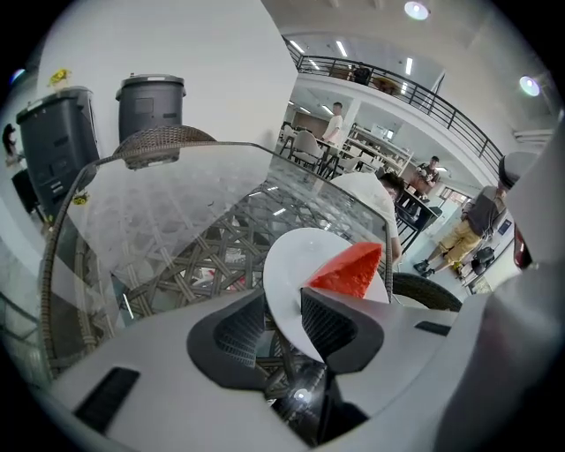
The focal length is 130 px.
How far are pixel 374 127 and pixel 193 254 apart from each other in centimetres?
443.7

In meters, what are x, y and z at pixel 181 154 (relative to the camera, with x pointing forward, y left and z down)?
(0.271, 0.265, -0.184)

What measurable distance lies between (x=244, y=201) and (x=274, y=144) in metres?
3.065

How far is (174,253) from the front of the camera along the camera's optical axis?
106 millimetres

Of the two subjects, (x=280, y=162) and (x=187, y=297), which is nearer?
(x=187, y=297)

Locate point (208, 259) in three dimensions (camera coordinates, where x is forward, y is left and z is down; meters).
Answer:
(0.117, 0.073, 0.034)

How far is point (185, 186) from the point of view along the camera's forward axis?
18.4 cm

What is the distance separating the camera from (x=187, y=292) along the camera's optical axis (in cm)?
8.8

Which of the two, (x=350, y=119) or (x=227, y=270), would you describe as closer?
(x=227, y=270)

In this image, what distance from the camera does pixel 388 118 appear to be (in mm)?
2445

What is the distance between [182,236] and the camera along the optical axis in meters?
0.123

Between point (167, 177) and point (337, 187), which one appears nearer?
point (167, 177)

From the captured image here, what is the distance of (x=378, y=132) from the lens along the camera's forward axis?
2.698m

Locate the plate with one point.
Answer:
(296, 257)

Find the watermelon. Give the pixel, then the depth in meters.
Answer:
[352, 269], 0.107 meters

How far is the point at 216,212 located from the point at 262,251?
3.31 inches

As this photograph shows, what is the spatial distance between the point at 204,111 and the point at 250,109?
791mm

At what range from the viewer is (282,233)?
0.178 metres

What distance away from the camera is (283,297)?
113 millimetres
